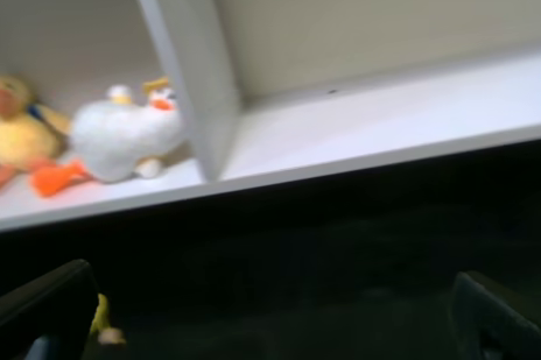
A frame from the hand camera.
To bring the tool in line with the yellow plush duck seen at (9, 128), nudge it left.
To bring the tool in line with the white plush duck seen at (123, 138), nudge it left.
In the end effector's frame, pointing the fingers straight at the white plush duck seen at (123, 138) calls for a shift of 0.141 meters to the left and 0.073 meters down.
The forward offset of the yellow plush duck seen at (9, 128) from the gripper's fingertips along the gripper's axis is 0.301 meters.
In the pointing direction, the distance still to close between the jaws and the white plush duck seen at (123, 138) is 0.227 meters.
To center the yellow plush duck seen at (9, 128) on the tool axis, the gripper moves 0.300 meters to the left and 0.099 meters down.
